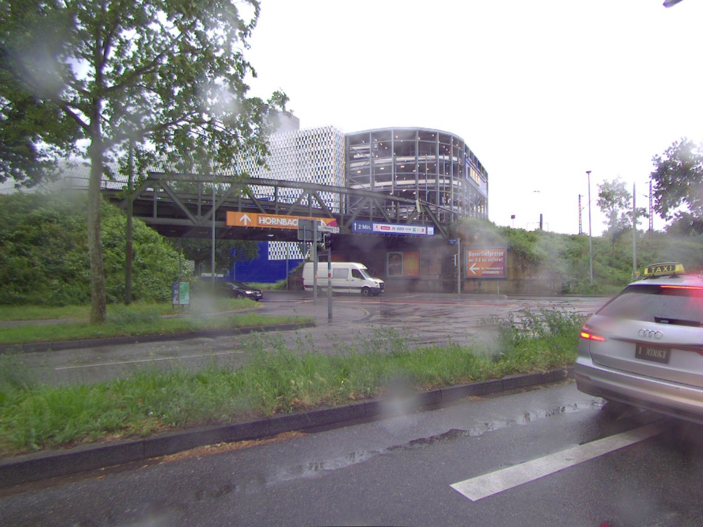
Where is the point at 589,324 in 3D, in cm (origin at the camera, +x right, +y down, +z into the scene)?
(232, 58, 415)

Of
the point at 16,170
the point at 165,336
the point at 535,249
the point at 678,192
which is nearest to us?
the point at 165,336

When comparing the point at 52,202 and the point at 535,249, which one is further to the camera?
the point at 535,249

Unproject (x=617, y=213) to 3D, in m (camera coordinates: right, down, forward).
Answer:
(28.72, -5.16, 45.78)

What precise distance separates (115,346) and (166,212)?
23.6 m

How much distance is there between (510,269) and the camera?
129 ft

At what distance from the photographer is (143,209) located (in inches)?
1223

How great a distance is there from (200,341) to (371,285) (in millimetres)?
21928

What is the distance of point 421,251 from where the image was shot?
1700 inches

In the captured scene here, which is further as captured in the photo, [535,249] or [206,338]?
[535,249]

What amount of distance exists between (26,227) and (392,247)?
29651 mm

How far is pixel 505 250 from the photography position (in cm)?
3950

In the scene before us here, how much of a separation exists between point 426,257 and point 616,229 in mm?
21612

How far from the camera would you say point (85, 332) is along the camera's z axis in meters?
10.3

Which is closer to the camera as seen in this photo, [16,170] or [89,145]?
[89,145]

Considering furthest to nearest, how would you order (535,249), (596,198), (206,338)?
(596,198), (535,249), (206,338)

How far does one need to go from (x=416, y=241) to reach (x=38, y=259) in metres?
32.2

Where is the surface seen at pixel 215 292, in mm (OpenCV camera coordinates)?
(-7802, 1588, 25044)

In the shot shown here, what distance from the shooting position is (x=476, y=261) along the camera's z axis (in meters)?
40.5

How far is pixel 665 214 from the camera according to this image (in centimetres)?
5389

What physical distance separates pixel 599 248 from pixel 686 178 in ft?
60.3

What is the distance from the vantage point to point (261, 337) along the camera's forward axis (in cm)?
1306

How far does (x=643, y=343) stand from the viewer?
11.9 ft
